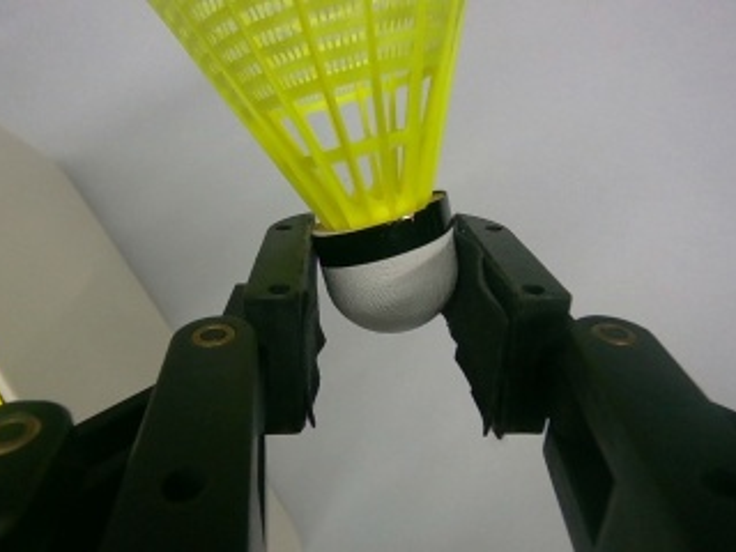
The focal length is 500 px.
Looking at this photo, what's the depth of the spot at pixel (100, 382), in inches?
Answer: 4.7 inches.
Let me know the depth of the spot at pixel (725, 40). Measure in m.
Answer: 0.271 meters.
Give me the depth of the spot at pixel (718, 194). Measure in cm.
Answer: 26.5 centimeters.
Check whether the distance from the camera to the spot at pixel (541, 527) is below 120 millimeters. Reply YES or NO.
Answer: NO.
